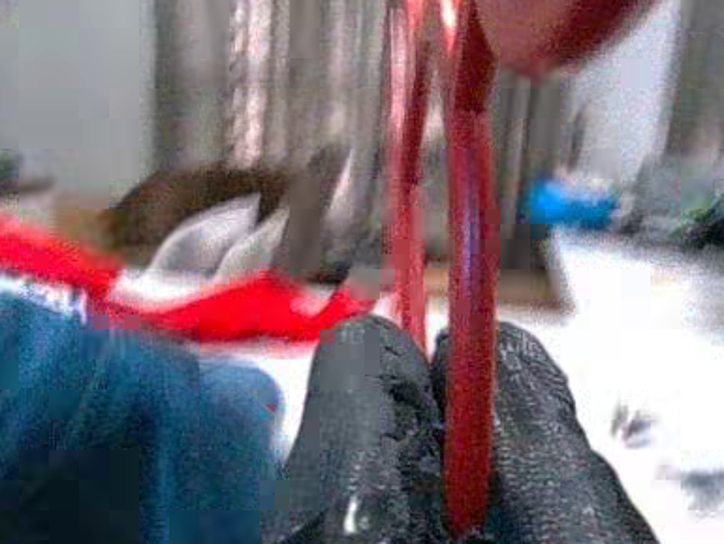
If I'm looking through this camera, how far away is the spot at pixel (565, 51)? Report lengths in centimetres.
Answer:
approximately 5.0 cm
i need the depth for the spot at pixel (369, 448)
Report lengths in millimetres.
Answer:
approximately 62 mm
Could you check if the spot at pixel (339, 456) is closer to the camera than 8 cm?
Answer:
yes
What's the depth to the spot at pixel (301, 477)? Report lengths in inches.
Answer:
approximately 2.5 in
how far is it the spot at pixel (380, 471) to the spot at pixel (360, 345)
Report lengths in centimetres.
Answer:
approximately 2.0 cm
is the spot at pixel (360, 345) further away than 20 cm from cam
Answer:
no
